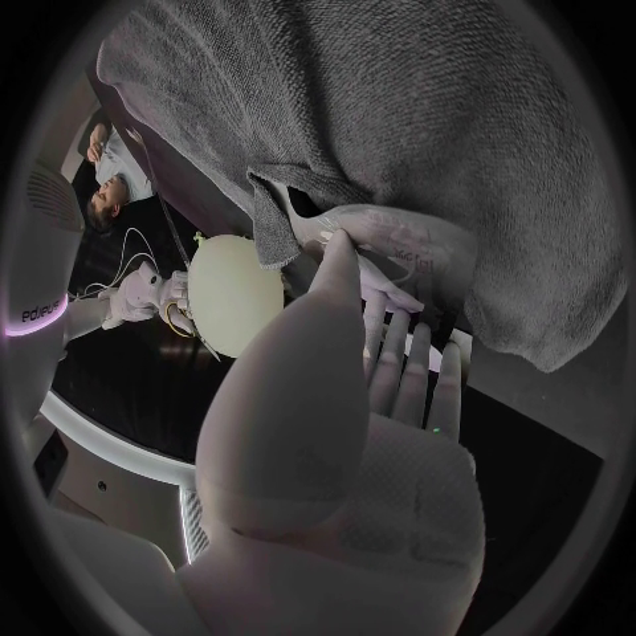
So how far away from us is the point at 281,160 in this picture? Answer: 0.091 meters
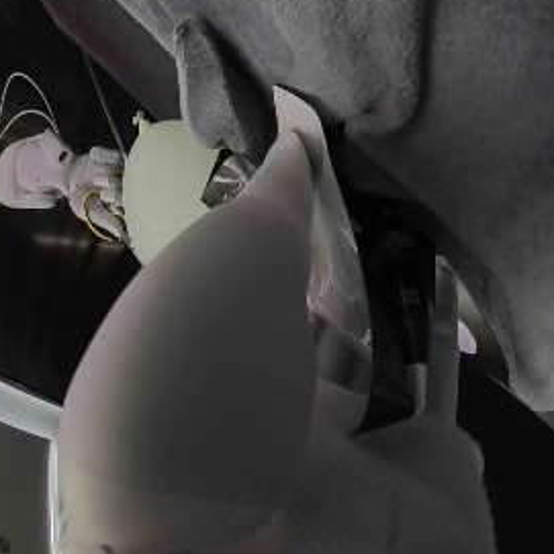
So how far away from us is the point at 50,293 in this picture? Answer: 1.108 meters
